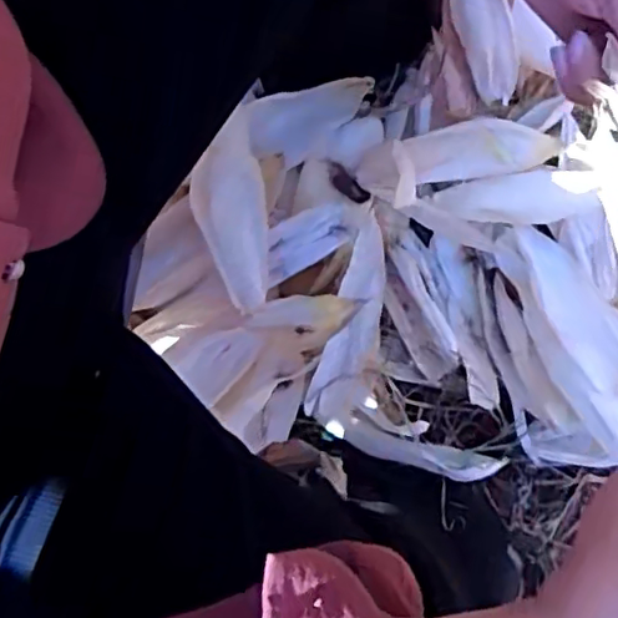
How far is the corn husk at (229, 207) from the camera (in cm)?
69.1
